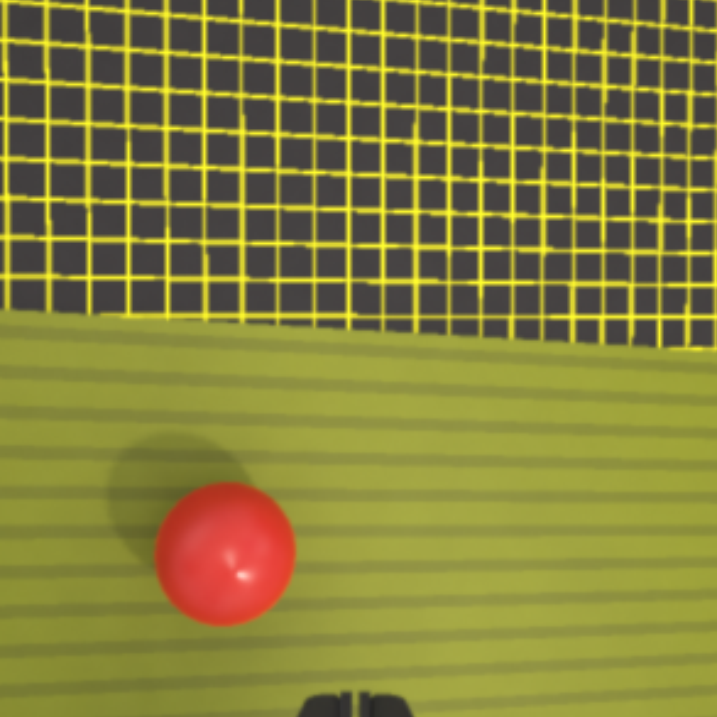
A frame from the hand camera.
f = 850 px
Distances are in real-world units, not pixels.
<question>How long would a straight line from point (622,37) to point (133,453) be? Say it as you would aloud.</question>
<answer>Two hundred twenty-nine millimetres</answer>
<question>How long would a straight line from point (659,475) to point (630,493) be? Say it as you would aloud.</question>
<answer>Fourteen millimetres</answer>
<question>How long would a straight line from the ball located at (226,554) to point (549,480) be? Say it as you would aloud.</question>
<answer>One hundred twenty-nine millimetres</answer>
